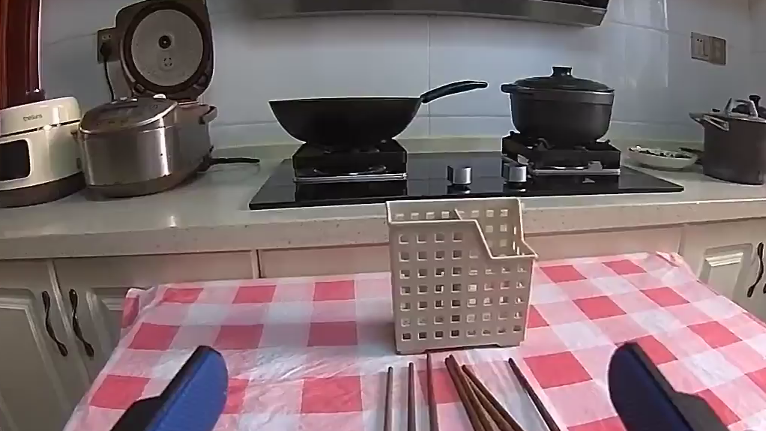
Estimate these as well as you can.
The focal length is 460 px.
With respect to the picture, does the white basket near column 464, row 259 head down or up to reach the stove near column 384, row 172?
Up.
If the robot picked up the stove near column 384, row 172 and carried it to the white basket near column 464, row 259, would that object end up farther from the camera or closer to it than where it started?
Closer.
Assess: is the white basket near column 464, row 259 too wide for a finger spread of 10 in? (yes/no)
No.
